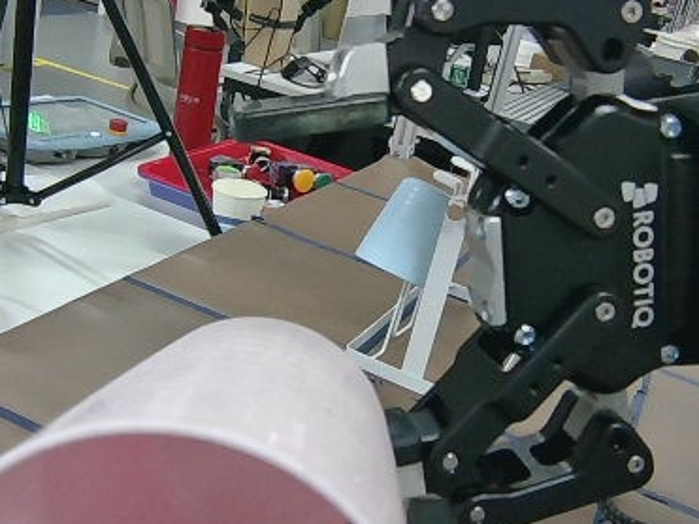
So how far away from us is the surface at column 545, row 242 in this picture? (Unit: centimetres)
About 23.2 cm
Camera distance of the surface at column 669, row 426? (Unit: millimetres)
About 796 mm
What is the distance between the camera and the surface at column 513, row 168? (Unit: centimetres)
About 22.0 cm
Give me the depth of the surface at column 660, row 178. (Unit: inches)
About 9.2 in
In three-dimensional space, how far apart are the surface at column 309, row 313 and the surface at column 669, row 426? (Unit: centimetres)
About 34.8 cm
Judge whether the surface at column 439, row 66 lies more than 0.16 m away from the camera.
Yes
